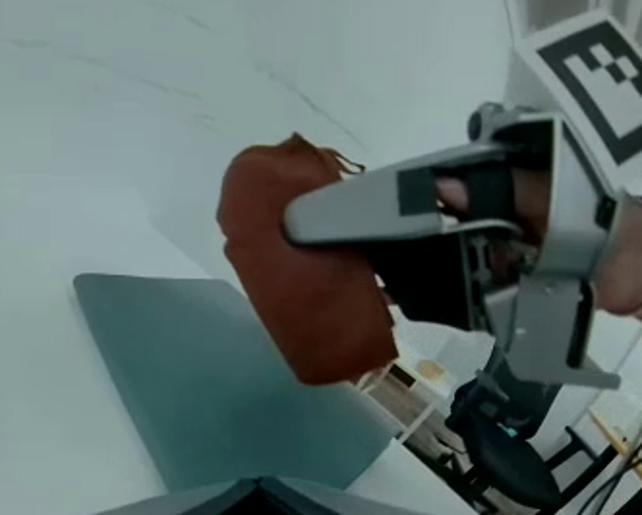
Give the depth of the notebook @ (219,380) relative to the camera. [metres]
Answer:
about 0.151 m
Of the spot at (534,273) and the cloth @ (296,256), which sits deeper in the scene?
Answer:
the cloth @ (296,256)
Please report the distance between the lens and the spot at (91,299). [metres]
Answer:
about 0.157 m
